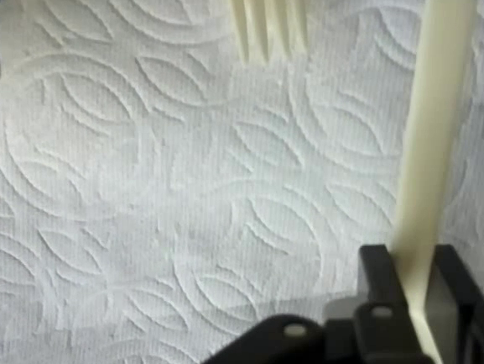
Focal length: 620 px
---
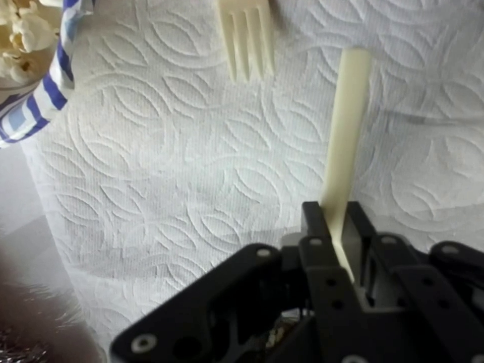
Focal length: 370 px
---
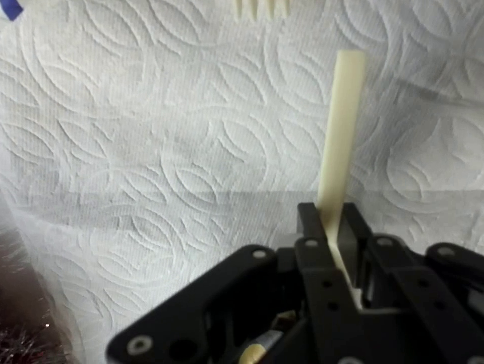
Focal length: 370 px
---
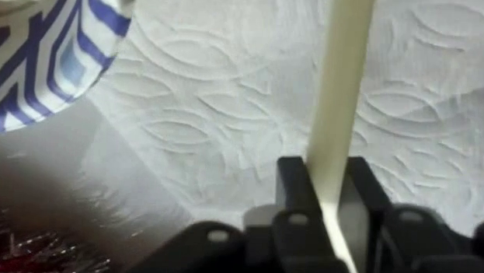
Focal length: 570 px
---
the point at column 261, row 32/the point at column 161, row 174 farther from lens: The point at column 161, row 174
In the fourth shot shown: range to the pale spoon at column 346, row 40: 15.7 cm
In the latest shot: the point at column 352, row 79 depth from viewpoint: 15.9 cm
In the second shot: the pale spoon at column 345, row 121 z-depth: 14.3 cm
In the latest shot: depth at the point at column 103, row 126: 22.6 cm
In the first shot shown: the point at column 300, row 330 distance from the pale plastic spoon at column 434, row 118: 6.1 cm
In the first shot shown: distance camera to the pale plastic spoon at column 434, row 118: 14.4 cm
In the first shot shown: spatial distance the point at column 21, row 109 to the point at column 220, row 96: 7.0 cm
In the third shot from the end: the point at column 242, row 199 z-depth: 20.4 cm
